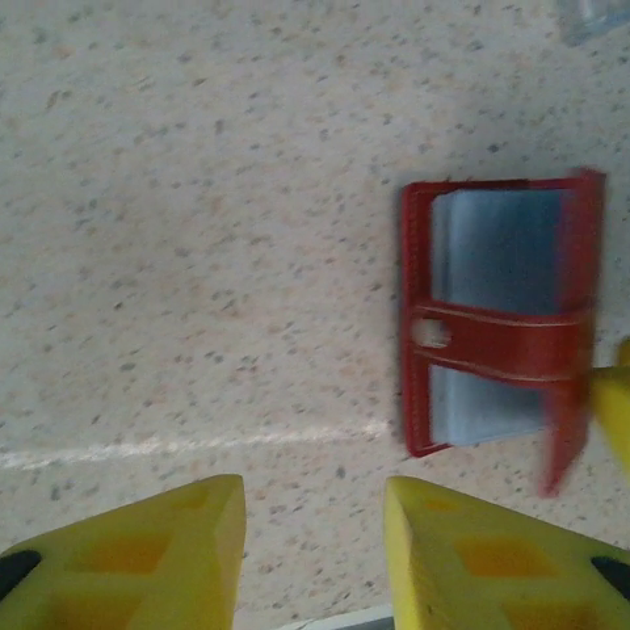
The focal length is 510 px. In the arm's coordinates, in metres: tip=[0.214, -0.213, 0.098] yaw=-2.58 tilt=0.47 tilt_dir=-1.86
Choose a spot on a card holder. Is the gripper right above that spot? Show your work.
Card holder: pixel (498, 255)
Spot straight below the gripper: (223, 373)
Gap right in the picture ≈ 0.101 m
Gap up in the picture ≈ 0.040 m
Picture right, in the arm's axes = (cos(yaw), sin(yaw)) = (cos(-2.58), sin(-2.58)) = (-0.846, -0.533)
Picture up, in the arm's axes = (-sin(yaw), cos(yaw)) = (0.533, -0.846)
Move = gap right × picture right + gap up × picture up = 0.101 × (-0.846, -0.533) + 0.040 × (0.533, -0.846) = (-0.064, -0.088) m
Target = tip + move = (0.214, -0.213) + (-0.064, -0.088) = (0.150, -0.301) m
Distance to move = √((-0.064)² + (-0.088)²) = 0.109 m
Lined up (within 0.02 m)? 0.109 ≥ 0.02, so no
